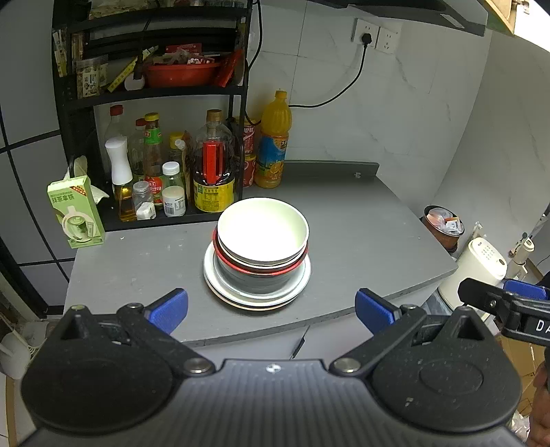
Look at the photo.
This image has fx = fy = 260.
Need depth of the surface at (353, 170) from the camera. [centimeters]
87 cm
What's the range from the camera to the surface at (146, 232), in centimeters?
51 cm
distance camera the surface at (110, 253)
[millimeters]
443 mm
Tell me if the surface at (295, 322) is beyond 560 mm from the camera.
No
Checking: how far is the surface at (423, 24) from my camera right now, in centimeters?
61 cm
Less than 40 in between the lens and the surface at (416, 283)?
Yes
